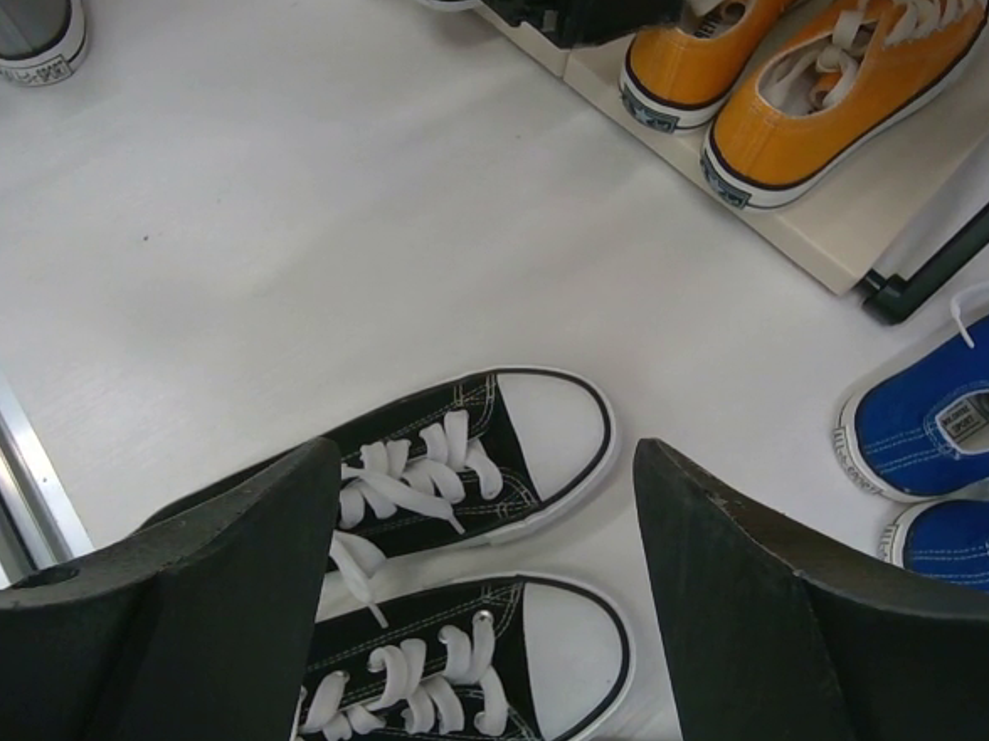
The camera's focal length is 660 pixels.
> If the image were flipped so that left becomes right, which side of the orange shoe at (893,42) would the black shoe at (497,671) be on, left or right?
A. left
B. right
B.
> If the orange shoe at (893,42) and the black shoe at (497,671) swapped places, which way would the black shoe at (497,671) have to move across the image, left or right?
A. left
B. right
B.
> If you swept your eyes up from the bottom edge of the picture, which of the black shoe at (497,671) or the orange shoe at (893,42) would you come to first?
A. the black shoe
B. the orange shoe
A.
